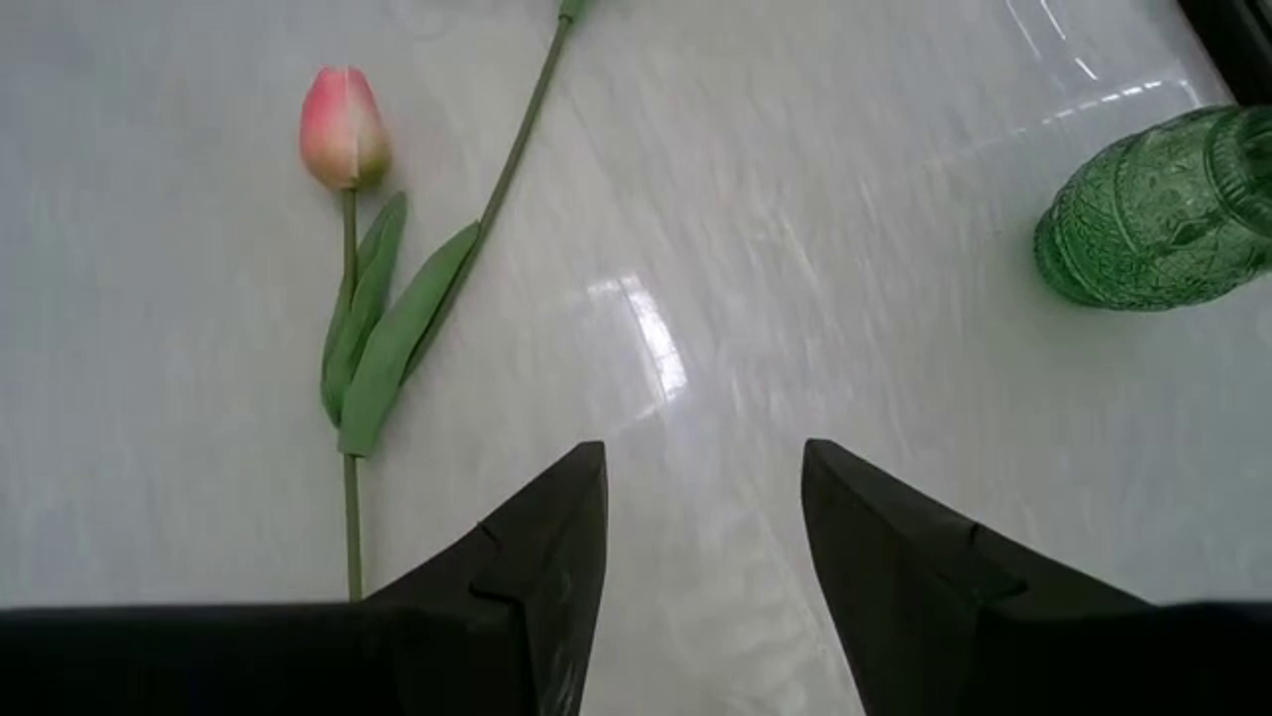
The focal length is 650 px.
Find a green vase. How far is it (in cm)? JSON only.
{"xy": [1155, 227], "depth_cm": 23.5}
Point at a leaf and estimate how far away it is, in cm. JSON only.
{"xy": [390, 357], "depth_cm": 24.1}
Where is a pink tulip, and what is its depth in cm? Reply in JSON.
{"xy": [342, 128], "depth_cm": 23.7}
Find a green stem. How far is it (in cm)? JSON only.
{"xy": [350, 191], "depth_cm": 25.5}
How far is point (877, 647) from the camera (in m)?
0.079
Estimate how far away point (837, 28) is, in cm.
31.3
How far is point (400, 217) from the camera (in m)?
0.264
